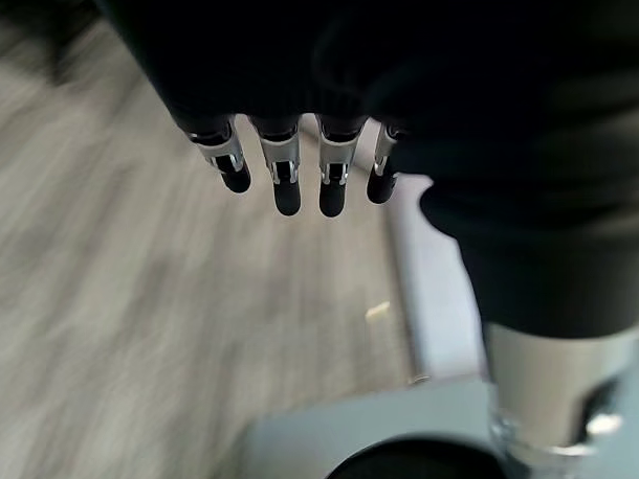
1. How far off is the spot at pixel [293, 107] from whoever took this picture? Round it. Use a full sentence.
The range from the camera to the spot at pixel [293, 107] is 7 centimeters.
2. From the camera's viewpoint, is the spot at pixel [93, 249] closer in than the spot at pixel [314, 106]? Write 1 for yes and 0 for no.
0
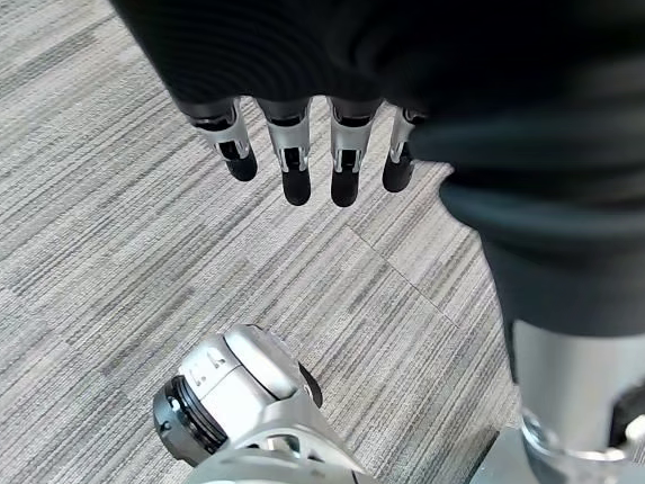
3. How far off is the spot at pixel [574, 348] from whoever took this picture? Round it. Use a full sentence.
The range from the camera to the spot at pixel [574, 348] is 7 centimeters.
4. From the camera's viewpoint, is the spot at pixel [249, 465] closer in than the spot at pixel [602, 402]? Write 1 for yes and 0 for no.
0
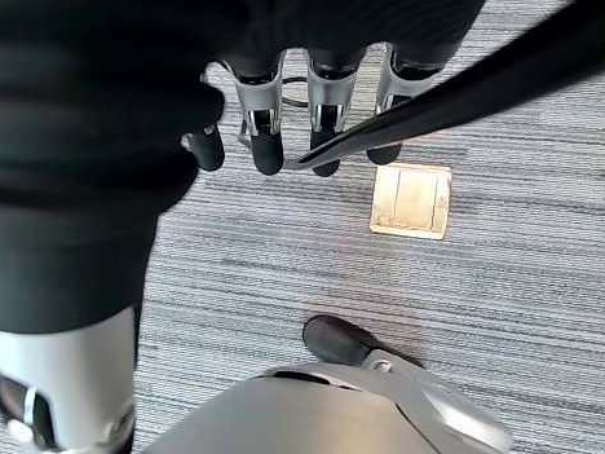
5. How far off is the spot at pixel [273, 128] from whoever took this picture? Round it. Use a full sentence.
The range from the camera to the spot at pixel [273, 128] is 18 centimeters.
6. From the camera's viewpoint, is the spot at pixel [319, 430] closer in than the spot at pixel [257, 330]? Write 1 for yes and 0 for no.
1
